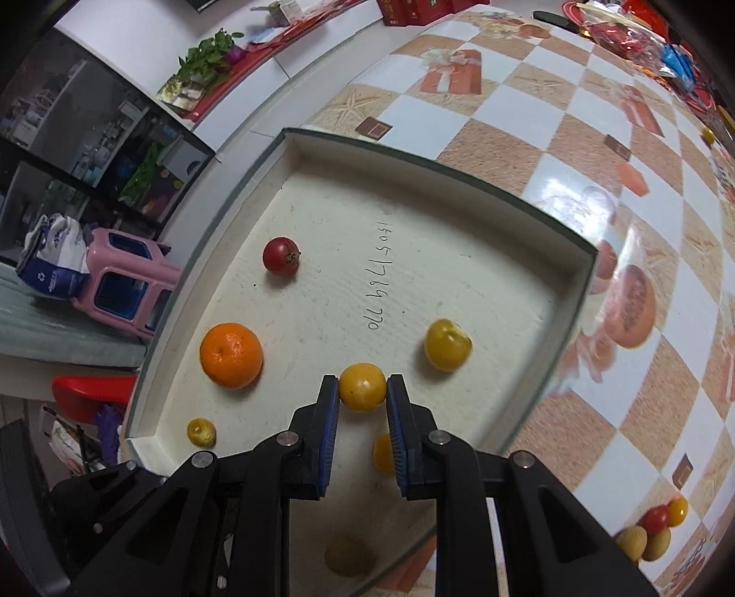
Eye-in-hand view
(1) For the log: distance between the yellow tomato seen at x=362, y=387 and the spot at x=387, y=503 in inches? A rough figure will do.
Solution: Around 3 in.
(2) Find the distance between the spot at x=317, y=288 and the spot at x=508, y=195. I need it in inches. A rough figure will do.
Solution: Around 5 in.
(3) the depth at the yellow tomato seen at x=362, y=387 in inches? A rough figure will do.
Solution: Around 5 in.
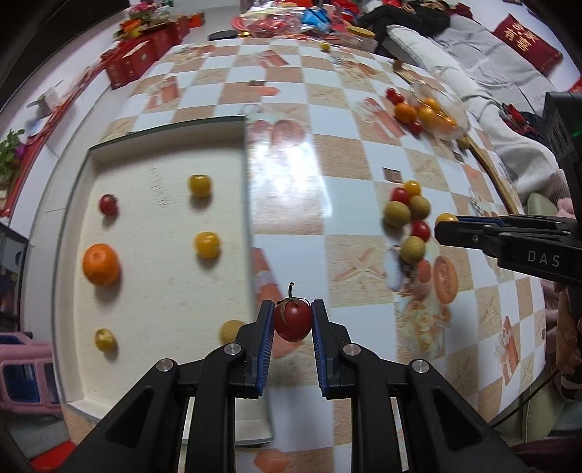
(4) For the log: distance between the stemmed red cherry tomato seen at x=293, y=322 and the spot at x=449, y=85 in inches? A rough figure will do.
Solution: Around 28 in.
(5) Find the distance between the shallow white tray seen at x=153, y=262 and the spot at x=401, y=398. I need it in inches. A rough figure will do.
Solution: Around 8 in.
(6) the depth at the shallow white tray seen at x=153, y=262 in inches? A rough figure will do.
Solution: Around 7 in.
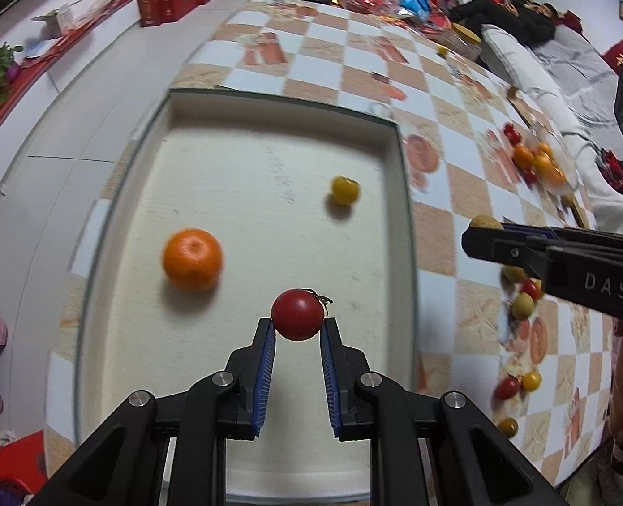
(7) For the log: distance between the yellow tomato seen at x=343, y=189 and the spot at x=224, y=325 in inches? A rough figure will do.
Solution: Around 5 in.
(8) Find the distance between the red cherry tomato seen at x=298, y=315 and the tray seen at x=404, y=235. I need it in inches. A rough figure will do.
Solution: Around 5 in.
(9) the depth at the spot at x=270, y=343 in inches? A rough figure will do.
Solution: Around 4 in.
